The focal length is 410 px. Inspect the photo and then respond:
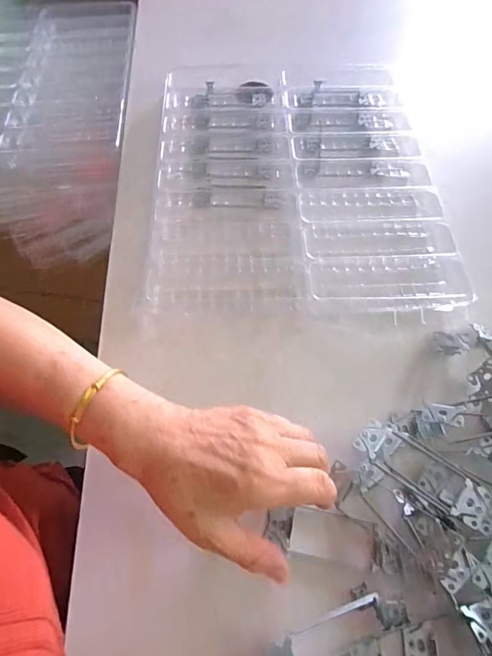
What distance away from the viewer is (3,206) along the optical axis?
68.6cm

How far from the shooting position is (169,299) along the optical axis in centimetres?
44.8

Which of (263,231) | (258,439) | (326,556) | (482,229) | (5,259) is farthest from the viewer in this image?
(482,229)

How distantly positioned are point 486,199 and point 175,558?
1.096m

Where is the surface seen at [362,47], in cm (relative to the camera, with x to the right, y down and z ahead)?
(23.1, -55.3, 82.0)

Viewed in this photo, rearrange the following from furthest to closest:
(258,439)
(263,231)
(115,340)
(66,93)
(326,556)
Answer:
(66,93), (263,231), (115,340), (326,556), (258,439)

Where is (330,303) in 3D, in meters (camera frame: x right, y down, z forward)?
(0.088, -0.025, 0.431)

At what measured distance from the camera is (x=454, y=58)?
890 mm

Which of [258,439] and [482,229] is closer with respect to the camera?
[258,439]

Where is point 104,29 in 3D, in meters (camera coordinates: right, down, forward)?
(-0.257, -0.541, 0.752)

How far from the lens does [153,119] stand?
2.043ft

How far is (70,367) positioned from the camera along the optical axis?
0.309 metres

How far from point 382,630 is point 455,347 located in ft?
0.822

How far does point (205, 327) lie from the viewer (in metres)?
0.434

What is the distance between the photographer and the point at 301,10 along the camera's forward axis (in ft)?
2.519

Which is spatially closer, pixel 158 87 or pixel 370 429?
pixel 370 429

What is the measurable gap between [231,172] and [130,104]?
243mm

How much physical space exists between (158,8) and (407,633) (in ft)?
3.174

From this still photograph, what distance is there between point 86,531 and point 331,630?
20.3 centimetres

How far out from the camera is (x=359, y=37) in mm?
805

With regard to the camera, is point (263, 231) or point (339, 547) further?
point (263, 231)

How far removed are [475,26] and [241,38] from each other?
48.1 centimetres

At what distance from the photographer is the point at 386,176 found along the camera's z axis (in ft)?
1.768
